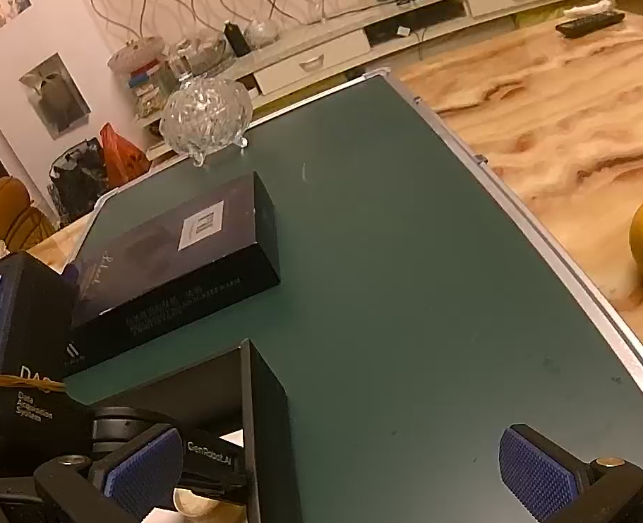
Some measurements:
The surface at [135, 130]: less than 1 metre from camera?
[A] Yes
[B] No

B

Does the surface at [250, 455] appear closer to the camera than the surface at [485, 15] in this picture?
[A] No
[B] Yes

B

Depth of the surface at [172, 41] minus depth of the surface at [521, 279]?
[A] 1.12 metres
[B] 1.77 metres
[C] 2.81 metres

B

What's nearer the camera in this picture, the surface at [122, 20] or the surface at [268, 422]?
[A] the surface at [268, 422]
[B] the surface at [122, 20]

A

